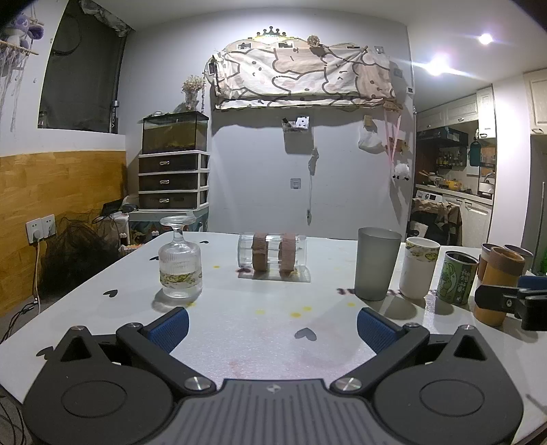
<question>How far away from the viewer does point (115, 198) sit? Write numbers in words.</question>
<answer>forty-nine inches</answer>
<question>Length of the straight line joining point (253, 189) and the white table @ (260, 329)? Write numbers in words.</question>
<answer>forty-three inches</answer>
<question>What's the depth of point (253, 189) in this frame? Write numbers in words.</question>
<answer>fifty-three inches</answer>
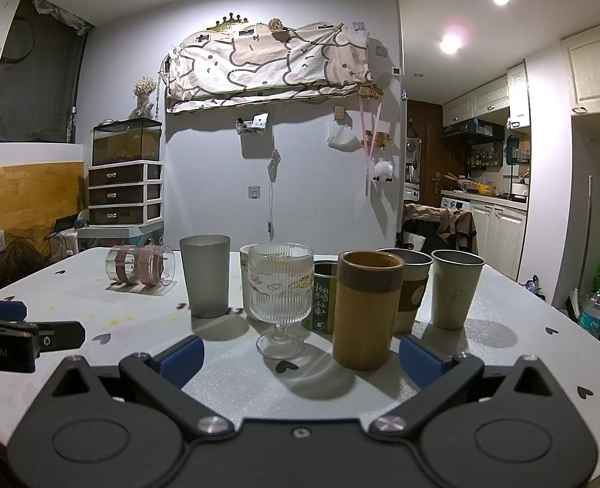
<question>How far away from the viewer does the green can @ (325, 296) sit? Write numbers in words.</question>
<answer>fifteen inches</answer>
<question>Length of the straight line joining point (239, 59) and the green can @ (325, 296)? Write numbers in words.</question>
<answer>fifty inches</answer>
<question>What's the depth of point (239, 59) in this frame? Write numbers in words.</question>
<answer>forty-seven inches</answer>
